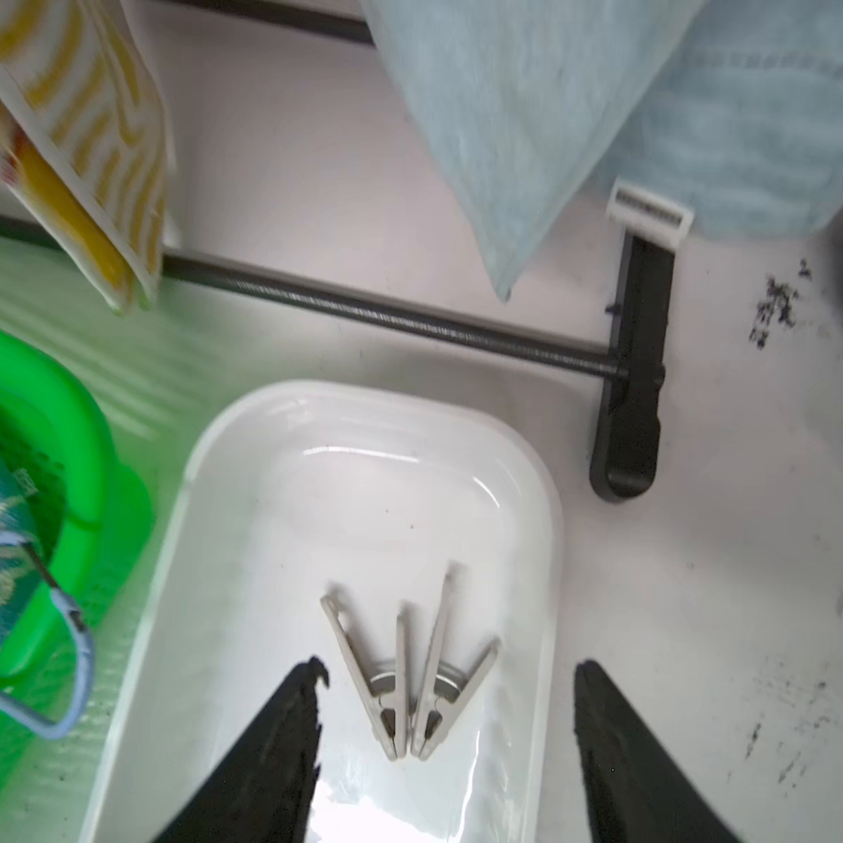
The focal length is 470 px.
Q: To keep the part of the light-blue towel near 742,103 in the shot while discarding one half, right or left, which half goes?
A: left
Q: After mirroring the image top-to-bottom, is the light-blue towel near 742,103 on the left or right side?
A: right
